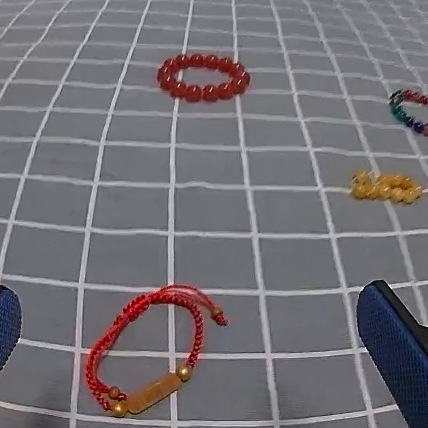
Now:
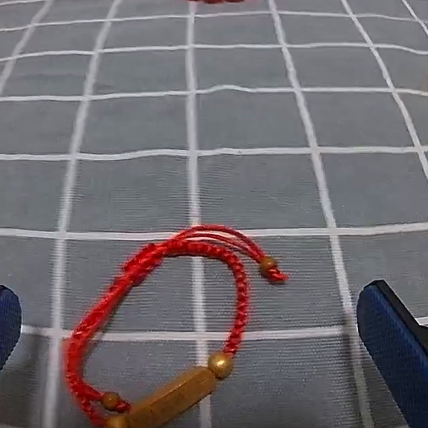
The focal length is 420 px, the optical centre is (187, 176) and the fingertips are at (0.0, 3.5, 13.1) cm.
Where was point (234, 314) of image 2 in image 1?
[193, 343]
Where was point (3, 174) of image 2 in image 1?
[35, 237]
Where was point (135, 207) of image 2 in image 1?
[130, 267]
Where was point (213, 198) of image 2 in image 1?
[183, 265]
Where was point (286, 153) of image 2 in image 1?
[235, 237]
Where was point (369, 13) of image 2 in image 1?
[315, 116]
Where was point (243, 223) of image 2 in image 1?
[202, 284]
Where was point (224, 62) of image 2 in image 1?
[197, 161]
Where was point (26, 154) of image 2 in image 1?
[52, 224]
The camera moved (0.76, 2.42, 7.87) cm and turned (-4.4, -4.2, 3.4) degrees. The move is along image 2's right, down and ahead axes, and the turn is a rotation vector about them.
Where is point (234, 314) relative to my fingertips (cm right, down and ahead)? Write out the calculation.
Same point in image 1: (193, 343)
Lens distortion: too large to triangulate
Depth: about 13.1 cm
Right of the camera: about 1.5 cm
Down from the camera: about 4.5 cm
From the fingertips = (right, down, depth) - fingertips = (1.5, 4.5, 13.1) - (0.0, 3.5, 13.1) = (1.5, 1.0, 0.0) cm
Between the fingers? maybe
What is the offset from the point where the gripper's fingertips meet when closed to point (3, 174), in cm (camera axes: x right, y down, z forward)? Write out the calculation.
Same point in image 1: (35, 237)
Lens distortion: large, but it has little effect on this depth
Corrected for the turn = (35, 237) rotated by (4.4, 4.2, -3.4) degrees = (73, 211)
Shift in x = 73 - 3 = 70 px
Pixels from centre = 73 - 187 = -114 px
Depth = (focal length * move right - pixels from centre * move ahead) / shift = (420 * 0.76 - (-114) * 7.87) / 70 = (319.2 - (-897.18)) / 70 = 1216.38 / 70 = 17.4 cm
Right of the camera: about -8.2 cm
Down from the camera: about -0.1 cm
From the fingertips = (right, down, depth) - fingertips = (-8.2, -0.1, 17.4) - (0.0, 3.5, 13.1) = (-8.2, -3.6, 4.3) cm
Between the fingers? no
